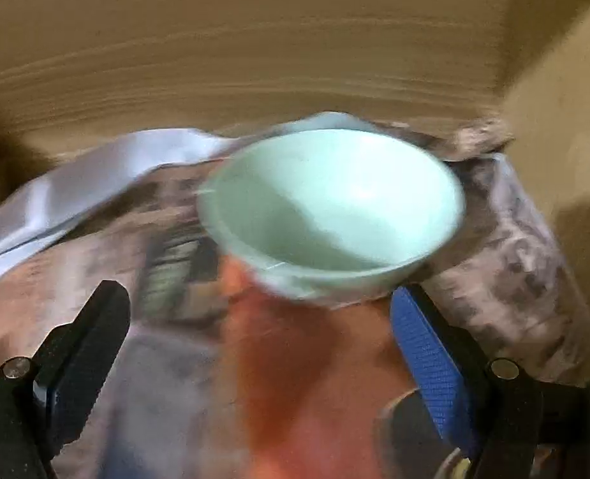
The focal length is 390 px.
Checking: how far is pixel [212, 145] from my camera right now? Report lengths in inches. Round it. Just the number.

11

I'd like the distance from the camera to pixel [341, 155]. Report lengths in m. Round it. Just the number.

0.27

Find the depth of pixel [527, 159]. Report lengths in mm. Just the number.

228

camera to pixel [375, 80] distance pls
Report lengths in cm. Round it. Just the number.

26

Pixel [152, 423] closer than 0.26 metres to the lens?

Yes

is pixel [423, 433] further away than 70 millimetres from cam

Yes

